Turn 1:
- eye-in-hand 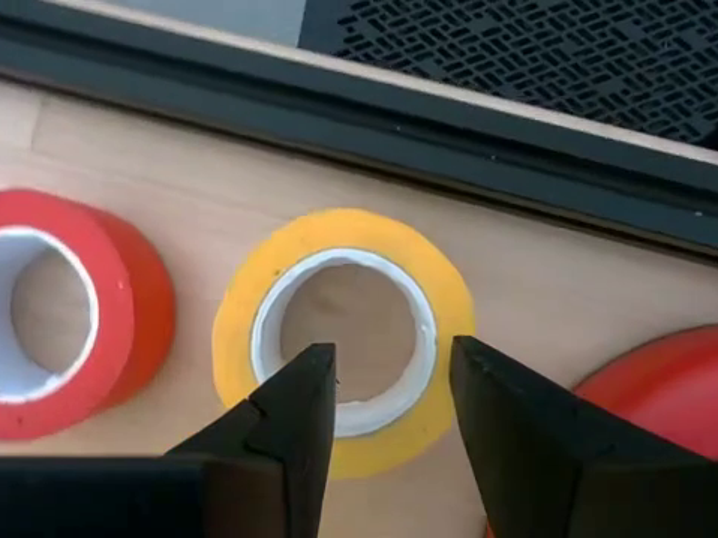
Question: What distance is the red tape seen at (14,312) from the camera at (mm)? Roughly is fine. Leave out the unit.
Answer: 135

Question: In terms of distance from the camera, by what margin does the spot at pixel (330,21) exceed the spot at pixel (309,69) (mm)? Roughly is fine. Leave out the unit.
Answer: 304

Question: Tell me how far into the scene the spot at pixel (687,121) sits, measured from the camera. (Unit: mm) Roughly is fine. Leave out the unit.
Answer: 408

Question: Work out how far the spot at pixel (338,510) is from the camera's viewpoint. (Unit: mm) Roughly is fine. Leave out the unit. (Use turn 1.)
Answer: 130

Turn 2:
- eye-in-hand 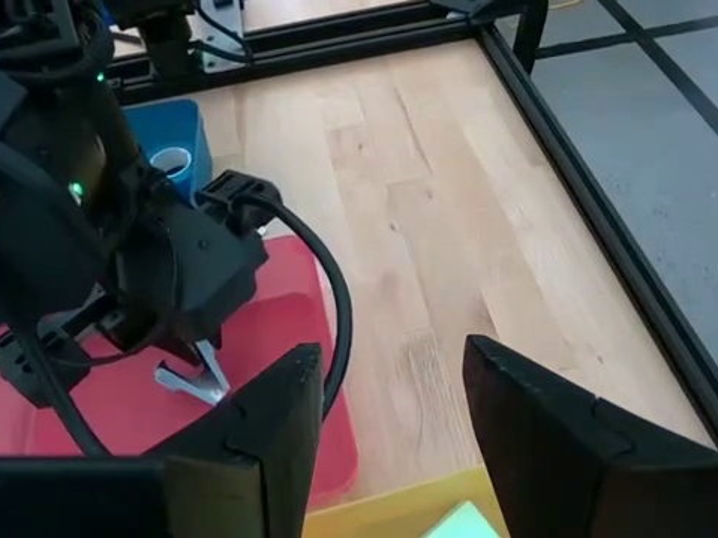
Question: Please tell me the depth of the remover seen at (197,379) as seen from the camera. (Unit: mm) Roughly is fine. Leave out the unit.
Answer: 358

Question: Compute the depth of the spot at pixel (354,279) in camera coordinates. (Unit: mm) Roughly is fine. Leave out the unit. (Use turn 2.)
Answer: 418

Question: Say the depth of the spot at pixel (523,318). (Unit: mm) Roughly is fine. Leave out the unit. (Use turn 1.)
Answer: 132

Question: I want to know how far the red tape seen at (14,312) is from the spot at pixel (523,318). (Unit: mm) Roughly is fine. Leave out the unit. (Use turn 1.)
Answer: 143

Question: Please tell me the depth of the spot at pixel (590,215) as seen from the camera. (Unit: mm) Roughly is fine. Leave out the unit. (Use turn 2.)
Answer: 430

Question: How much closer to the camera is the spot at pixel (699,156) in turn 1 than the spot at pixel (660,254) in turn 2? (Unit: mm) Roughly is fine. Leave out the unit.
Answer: 1287

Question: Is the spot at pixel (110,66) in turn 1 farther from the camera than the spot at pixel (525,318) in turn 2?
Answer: No

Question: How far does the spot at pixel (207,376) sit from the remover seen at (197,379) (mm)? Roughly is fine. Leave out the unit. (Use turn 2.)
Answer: 8

